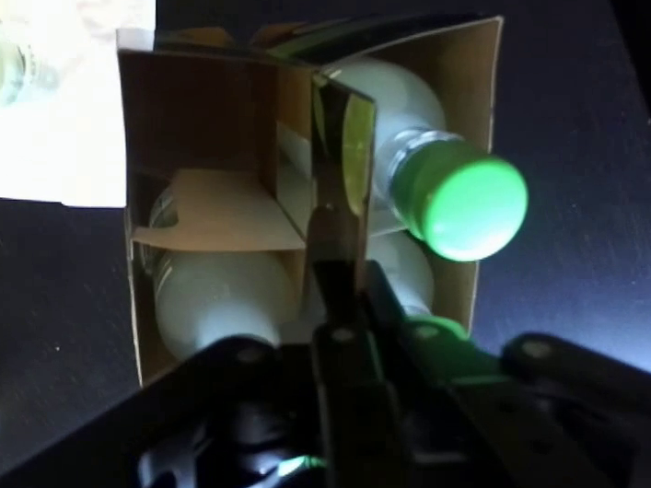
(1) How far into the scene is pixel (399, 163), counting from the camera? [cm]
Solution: 17.2 cm
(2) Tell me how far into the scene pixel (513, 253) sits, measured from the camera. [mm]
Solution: 429 mm
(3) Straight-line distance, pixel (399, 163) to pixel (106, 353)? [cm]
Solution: 28.7 cm
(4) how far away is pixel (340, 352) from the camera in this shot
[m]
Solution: 0.125 m
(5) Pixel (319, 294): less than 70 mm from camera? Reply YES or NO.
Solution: NO
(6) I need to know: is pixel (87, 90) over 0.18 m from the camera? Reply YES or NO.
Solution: YES
